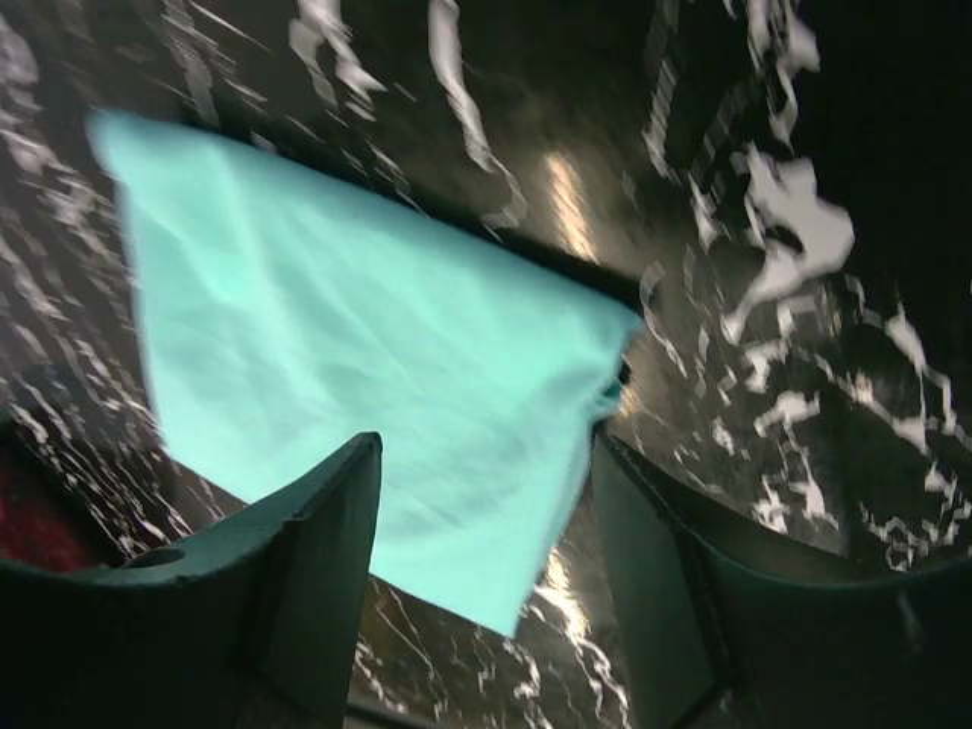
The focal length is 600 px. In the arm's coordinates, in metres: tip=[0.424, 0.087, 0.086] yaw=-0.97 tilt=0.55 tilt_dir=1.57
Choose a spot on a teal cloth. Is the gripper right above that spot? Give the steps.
Teal cloth: at (312, 315)
Going straight down, the gripper lands at: (570, 339)
Offset right in the picture ≈ -0.106 m
Offset up in the picture ≈ -0.012 m (measured in the arm's xy plane; from this camera angle, the point appears above the landing spot)
Picture right, in the arm's axes = (cos(yaw), sin(yaw)) = (cos(-0.97), sin(-0.97)) = (0.565, -0.825)
Picture up, in the arm's axes = (-sin(yaw), cos(yaw)) = (0.825, 0.565)
Move = offset right · picture right + offset up · picture up = -0.106 · (0.565, -0.825) + (-0.012) · (0.825, 0.565) = (-0.070, 0.081) m
Target = tip + move = (0.424, 0.087) + (-0.070, 0.081) = (0.354, 0.168) m
Length of the move = √((-0.070)² + 0.081²) = 0.107 m
Lined up (within 0.02 m)? 0.107 ≥ 0.02, so no
